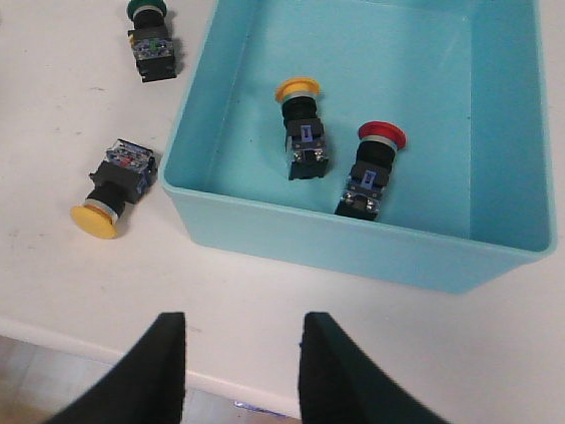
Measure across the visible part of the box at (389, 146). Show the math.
Real size ≈ 23.8 cm
Opposite edges: (168, 146), (547, 146)
Size in the image = 547 − 168 = 379 px
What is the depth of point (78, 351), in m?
0.361
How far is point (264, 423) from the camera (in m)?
1.050
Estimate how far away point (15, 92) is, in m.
0.459
